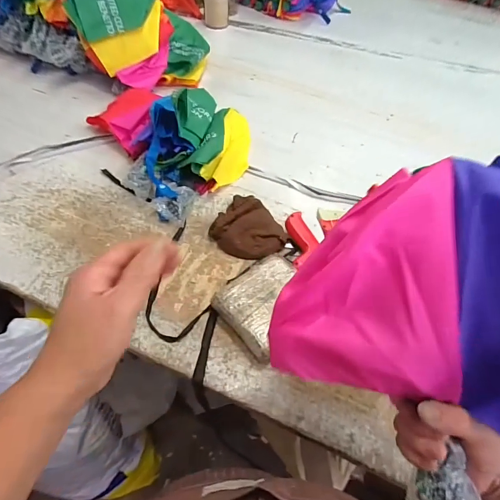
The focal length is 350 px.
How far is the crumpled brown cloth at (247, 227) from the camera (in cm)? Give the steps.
Edge pixels: (233, 197), (283, 249)
True size ~ 13.2 cm
Size in the image = sqrt((283 - 233)**2 + (249 - 197)**2) = 72 px
Distance = focal length * true size / size in the image = 350 * 13.2 / 72 = 64.2 cm
